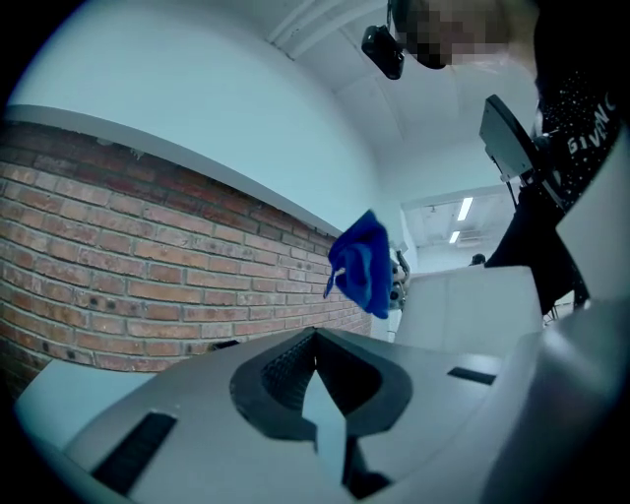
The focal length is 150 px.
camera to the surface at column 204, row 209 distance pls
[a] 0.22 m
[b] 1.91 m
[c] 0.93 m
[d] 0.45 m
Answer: d
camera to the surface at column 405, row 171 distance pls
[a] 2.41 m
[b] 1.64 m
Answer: b
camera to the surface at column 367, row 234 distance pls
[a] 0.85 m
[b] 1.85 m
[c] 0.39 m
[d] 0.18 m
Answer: d
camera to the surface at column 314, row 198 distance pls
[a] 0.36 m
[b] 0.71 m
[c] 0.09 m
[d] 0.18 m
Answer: b
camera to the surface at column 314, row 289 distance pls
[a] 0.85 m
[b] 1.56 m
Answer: a
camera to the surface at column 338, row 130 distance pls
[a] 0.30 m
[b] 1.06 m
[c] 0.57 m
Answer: b
